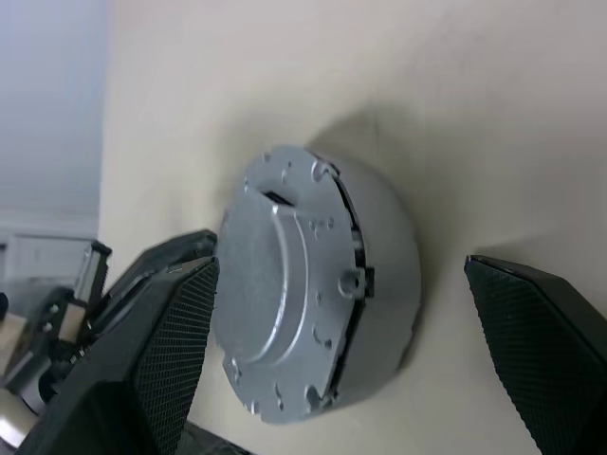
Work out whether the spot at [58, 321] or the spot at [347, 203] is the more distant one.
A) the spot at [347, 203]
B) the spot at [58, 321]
B
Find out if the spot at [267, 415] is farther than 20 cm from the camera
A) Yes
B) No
B
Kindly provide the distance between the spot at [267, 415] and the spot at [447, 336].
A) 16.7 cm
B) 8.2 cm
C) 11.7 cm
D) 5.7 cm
D
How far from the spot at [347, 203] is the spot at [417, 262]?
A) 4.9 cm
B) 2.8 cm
B
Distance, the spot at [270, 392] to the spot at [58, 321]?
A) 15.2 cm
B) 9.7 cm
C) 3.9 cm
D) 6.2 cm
B
